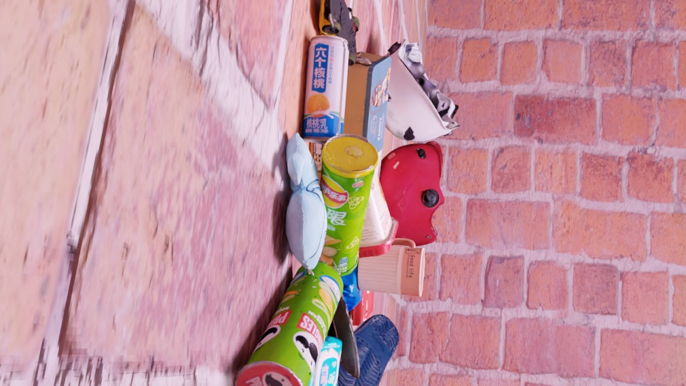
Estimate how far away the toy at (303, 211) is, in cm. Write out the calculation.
Edge pixels: (306, 142), (306, 268)
Physical size parallel to the image plane: about 15.4 cm
Size in pixels = 268 - 142 = 126 px
Focal length: about 620 px
Depth = focal length * physical size / size in pixels = 620 * 15.4 / 126 = 75.8 cm
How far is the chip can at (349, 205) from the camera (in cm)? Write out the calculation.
Edge pixels: (355, 135), (329, 265)
Physical size parallel to the image plane: about 17.9 cm
Size in pixels = sqrt((355 - 329)^2 + (265 - 135)^2) = 133 px
Depth = focal length * physical size / size in pixels = 620 * 17.9 / 133 = 83.4 cm
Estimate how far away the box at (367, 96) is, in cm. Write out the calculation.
Edge pixels: (385, 55), (377, 150)
Physical size parallel to the image plane: about 15.7 cm
Size in pixels = sqrt((385 - 377)^2 + (150 - 55)^2) = 95 px
Depth = focal length * physical size / size in pixels = 620 * 15.7 / 95 = 102.5 cm
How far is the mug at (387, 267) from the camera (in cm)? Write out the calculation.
Edge pixels: (358, 267), (424, 267)
Physical size parallel to the image plane: about 11.5 cm
Size in pixels = 424 - 358 = 66 px
Depth = focal length * physical size / size in pixels = 620 * 11.5 / 66 = 108.0 cm
